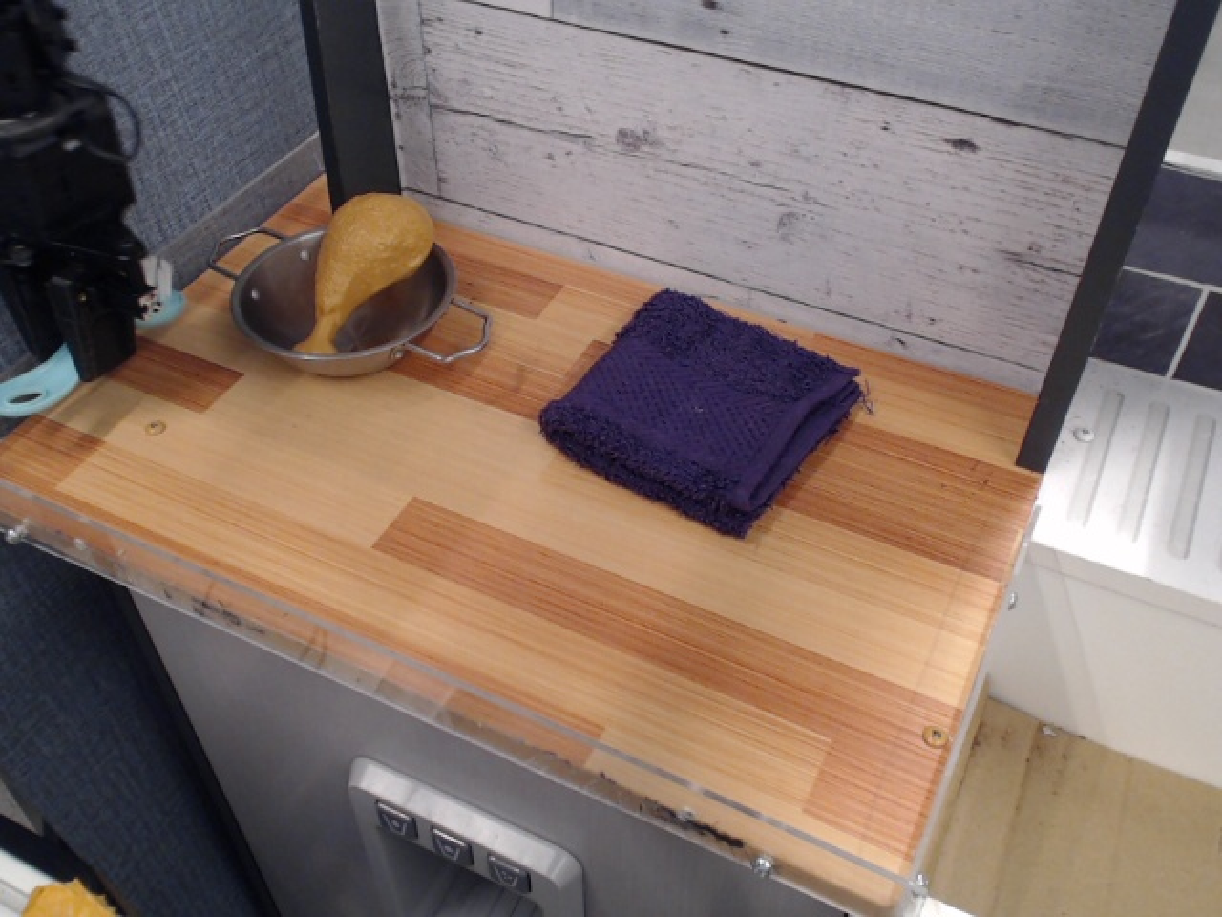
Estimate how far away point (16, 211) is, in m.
0.43
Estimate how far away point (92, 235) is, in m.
0.44
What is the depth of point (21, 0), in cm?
40.6
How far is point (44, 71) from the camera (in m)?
0.42
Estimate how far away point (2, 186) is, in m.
0.43
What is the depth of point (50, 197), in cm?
43.5
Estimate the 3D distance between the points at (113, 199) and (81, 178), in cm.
1.8
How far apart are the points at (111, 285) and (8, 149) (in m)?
0.06
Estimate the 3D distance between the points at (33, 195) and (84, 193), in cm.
2.3
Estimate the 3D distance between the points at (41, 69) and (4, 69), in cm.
1.6
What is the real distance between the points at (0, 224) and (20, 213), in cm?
1.4
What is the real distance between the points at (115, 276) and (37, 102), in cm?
6.8
